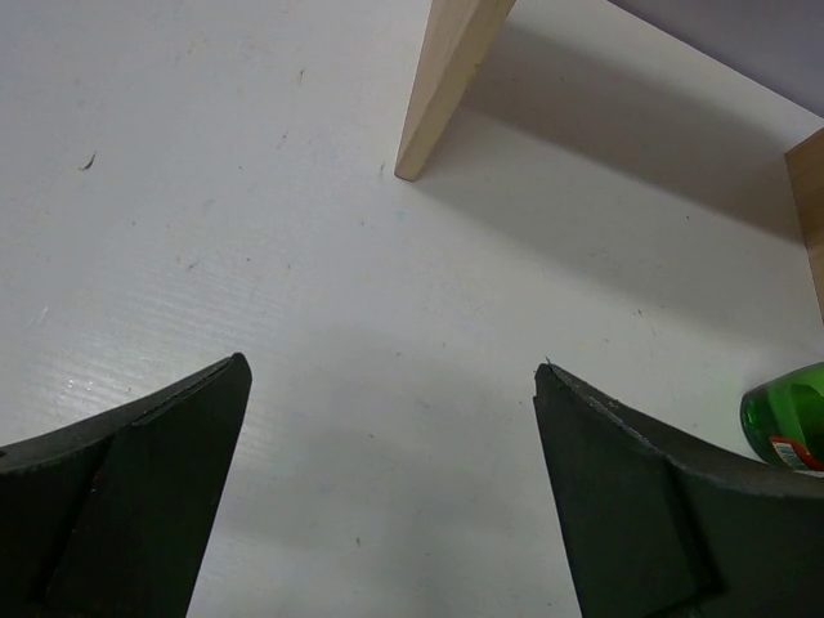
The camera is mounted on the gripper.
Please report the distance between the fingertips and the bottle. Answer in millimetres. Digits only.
305
